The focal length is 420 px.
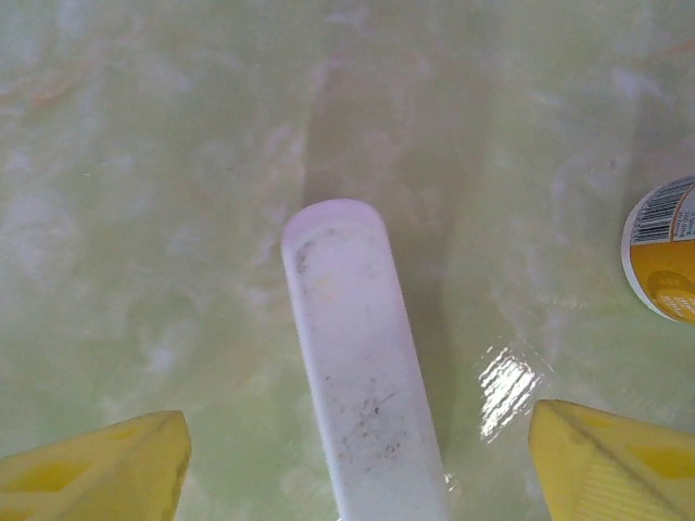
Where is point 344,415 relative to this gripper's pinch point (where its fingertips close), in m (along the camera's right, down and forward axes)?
(-0.003, 0.001, 0.009)

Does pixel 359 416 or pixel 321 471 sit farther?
pixel 321 471

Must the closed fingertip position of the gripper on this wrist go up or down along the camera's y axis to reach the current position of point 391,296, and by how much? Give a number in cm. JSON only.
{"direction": "up", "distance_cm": 2.8}

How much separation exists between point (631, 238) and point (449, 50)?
8.8cm

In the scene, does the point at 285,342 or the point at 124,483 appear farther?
the point at 285,342

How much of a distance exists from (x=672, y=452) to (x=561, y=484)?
20 mm

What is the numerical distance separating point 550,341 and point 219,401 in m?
0.113

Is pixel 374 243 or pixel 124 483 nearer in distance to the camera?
pixel 124 483

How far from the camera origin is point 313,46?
147 mm

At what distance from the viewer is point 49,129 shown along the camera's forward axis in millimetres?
146

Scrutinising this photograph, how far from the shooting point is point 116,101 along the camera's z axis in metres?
0.146

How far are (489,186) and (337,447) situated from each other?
9.7cm

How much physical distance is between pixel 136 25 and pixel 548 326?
17.7 centimetres

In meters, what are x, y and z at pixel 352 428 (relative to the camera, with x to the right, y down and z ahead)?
(0.000, 0.040, 0.102)

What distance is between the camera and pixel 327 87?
0.480ft

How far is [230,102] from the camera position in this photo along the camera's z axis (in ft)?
0.479

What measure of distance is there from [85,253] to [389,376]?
4.44 inches

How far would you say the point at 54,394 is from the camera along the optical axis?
0.141 metres

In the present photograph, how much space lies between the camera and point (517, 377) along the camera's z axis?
0.142m

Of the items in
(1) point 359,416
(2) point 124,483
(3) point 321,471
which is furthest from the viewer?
(3) point 321,471

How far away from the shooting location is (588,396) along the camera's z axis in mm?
142

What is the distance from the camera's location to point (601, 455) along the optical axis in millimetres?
68

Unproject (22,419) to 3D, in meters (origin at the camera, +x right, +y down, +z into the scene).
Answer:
(-0.111, 0.053, 0.141)

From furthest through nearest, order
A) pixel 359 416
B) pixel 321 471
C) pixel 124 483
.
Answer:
pixel 321 471, pixel 359 416, pixel 124 483

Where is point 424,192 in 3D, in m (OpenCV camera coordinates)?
(0.025, -0.023, 0.145)

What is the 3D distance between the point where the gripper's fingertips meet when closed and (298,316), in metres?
0.030

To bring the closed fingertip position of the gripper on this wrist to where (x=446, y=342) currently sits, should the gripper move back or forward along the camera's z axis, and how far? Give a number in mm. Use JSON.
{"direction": "forward", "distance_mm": 50}
